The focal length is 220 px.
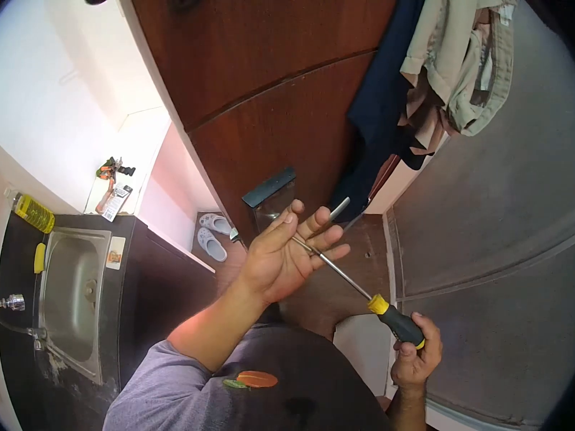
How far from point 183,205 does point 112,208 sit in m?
0.76

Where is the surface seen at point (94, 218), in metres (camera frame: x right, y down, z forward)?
(-0.556, 0.008, 0.461)

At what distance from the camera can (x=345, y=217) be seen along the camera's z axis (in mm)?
612

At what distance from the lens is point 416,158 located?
602mm

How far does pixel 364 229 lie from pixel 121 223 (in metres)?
1.32

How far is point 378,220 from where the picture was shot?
1437mm

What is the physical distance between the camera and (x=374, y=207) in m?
1.45

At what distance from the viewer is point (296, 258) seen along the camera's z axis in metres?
0.27

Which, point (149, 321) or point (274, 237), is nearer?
point (274, 237)

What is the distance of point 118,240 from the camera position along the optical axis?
0.44m

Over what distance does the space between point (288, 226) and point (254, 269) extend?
64mm

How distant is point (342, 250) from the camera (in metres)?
0.26

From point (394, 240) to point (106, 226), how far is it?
138.3cm

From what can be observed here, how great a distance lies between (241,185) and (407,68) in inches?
10.47

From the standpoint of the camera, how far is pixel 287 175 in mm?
274

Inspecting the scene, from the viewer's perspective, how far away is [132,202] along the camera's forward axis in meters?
0.47

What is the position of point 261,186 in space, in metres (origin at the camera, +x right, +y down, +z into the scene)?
(-0.031, -0.035, 0.262)

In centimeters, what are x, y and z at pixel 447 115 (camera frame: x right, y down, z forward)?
(26.5, -16.2, 26.5)

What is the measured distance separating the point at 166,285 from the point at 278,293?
56.2 cm
